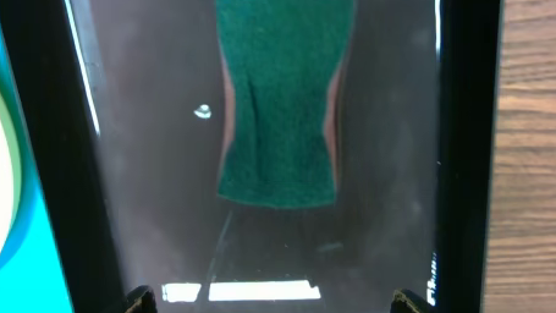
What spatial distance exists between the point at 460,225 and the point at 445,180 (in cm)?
2.3

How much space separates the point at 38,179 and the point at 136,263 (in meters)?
0.076

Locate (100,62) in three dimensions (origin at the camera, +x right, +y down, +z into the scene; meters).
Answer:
(-0.085, -0.045, 0.190)

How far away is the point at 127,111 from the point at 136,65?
2.3 centimetres

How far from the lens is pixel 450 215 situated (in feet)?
0.652

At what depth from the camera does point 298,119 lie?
16.8cm

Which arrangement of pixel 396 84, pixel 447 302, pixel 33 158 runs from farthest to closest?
pixel 447 302 → pixel 396 84 → pixel 33 158

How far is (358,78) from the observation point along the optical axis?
189mm

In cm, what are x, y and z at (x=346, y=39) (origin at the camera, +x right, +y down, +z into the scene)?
(2.8, -4.7, 16.2)

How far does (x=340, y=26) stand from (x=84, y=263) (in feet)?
0.532

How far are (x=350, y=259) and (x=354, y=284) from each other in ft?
0.051

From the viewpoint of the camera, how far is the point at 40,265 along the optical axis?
22.1 centimetres

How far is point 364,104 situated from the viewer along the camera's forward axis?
19.2cm

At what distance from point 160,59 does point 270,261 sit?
119 millimetres

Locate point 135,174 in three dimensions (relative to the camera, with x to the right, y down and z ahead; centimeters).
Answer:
(-7.4, 0.9, 20.4)

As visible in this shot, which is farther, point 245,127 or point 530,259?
point 530,259

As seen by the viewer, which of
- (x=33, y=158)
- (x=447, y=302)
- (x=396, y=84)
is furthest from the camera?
(x=447, y=302)

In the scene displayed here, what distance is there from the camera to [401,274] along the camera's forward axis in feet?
0.708

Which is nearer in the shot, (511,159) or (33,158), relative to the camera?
(33,158)

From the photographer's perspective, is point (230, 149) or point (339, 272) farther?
point (339, 272)

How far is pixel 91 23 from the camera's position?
18.5 centimetres

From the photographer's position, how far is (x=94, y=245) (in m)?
0.200

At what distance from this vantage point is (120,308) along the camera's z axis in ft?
0.258
